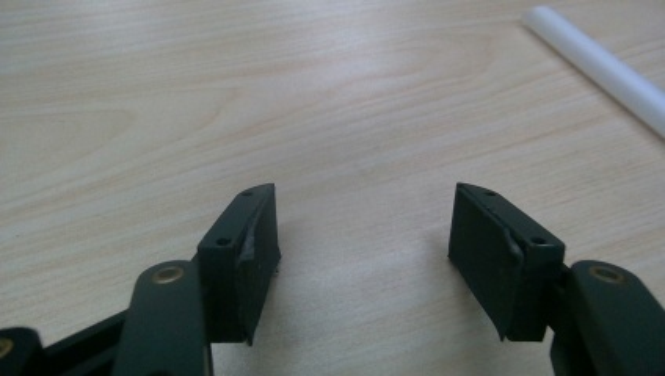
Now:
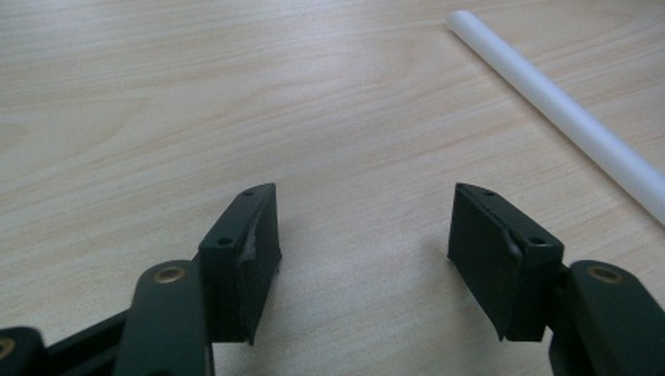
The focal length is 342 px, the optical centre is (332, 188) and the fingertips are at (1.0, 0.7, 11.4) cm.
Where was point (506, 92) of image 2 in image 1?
[588, 87]
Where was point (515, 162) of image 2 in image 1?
[585, 164]
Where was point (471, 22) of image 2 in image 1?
[549, 18]
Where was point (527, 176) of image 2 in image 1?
[597, 178]
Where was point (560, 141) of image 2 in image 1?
[646, 140]
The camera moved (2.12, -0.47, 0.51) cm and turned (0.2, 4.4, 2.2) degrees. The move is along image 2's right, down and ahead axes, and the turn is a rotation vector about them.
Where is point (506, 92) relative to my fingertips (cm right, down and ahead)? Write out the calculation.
Same point in image 1: (588, 87)
Lens distortion: small
Corrected for the turn = (588, 87) rotated by (-0.2, -4.4, -2.2) degrees = (545, 85)
Parallax in x = 545 - 506 = 39 px
Pixels from centre = 545 - 332 = 213 px
Depth = (focal length * move right - pixels from centre * move ahead) / parallax = (342 * 2.12 - 213 * 0.51) / 39 = (725.04 - 108.63) / 39 = 616.41 / 39 = 15.8 cm
Right of the camera = (x - centre x) * depth / focal length = (506 - 332) * 15.8 / 342 = 8.0 cm
Down from the camera = (y - centre y) * depth / focal length = (92 - 188) * 15.8 / 342 = -4.4 cm
From the fingertips = (right, down, depth) - fingertips = (8.0, -4.4, 15.8) - (1.0, 0.7, 11.4) = (7.0, -5.1, 4.4) cm
Between the fingers? no
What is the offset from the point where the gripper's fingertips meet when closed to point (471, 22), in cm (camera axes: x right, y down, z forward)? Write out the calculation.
Same point in image 1: (549, 18)
Lens distortion: small
Corrected for the turn = (549, 18) rotated by (-0.2, -4.4, -2.2) degrees = (507, 19)
Parallax in x = 507 - 471 = 36 px
Pixels from centre = 507 - 332 = 175 px
Depth = (focal length * move right - pixels from centre * move ahead) / parallax = (342 * 2.12 - 175 * 0.51) / 36 = (725.04 - 89.25) / 36 = 635.79 / 36 = 17.7 cm
Right of the camera = (x - centre x) * depth / focal length = (471 - 332) * 17.7 / 342 = 7.2 cm
Down from the camera = (y - centre y) * depth / focal length = (22 - 188) * 17.7 / 342 = -8.6 cm
From the fingertips = (right, down, depth) - fingertips = (7.2, -8.6, 17.7) - (1.0, 0.7, 11.4) = (6.2, -9.3, 6.3) cm
Between the fingers? no
